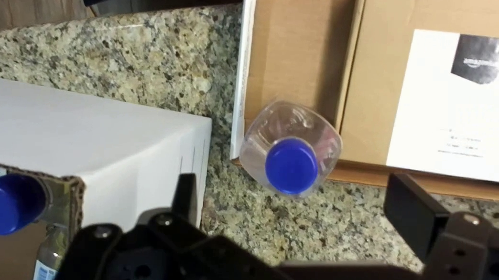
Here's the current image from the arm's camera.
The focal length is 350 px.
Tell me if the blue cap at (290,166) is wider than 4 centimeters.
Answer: nope
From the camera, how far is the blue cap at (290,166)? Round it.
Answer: approx. 20 centimeters
